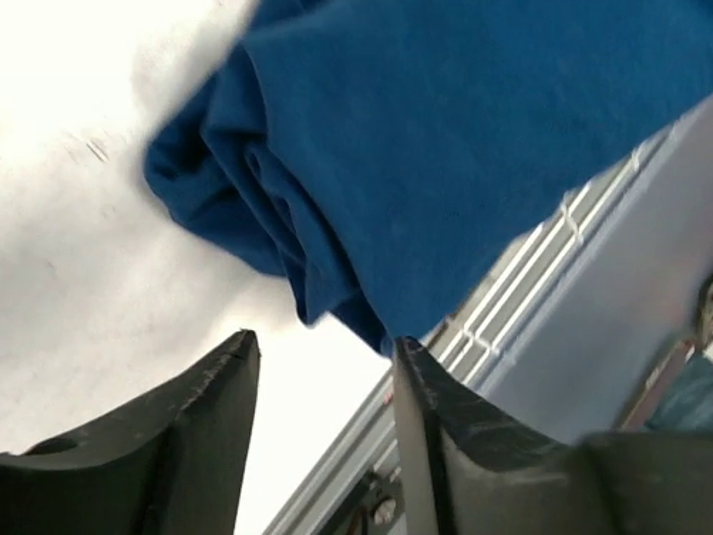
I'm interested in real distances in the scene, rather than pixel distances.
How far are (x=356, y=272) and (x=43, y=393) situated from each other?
12.0cm

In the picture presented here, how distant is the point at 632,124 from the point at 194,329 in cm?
18.3

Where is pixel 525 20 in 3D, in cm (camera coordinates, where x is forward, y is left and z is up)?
(18.0, -5.4, 7.8)

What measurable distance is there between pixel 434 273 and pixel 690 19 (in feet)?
0.463

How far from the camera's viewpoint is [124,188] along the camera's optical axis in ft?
0.579

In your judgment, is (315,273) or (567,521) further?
(315,273)

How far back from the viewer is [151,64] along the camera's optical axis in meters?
0.165

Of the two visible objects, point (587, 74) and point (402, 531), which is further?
point (402, 531)

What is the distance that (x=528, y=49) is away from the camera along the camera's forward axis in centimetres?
18.1

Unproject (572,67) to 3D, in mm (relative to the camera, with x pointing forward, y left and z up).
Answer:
(190, -73, 67)

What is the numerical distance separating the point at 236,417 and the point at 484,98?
12.2 cm

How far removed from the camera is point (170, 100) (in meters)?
0.173

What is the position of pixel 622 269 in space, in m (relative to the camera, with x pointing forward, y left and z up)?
(0.480, -0.227, -0.002)

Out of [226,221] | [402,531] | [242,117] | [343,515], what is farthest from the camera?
[402,531]

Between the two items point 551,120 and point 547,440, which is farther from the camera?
point 551,120

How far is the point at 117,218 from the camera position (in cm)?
17.9

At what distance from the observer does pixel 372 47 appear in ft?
0.524

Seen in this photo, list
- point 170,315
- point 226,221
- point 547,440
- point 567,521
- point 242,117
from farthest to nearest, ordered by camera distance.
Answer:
point 170,315, point 226,221, point 242,117, point 547,440, point 567,521

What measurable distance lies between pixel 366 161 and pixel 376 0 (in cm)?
4.6

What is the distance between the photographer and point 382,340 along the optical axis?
19.1 centimetres

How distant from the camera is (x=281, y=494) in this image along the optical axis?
1.031 ft

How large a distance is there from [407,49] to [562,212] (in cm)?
24.2

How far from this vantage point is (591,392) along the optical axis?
1.949 feet
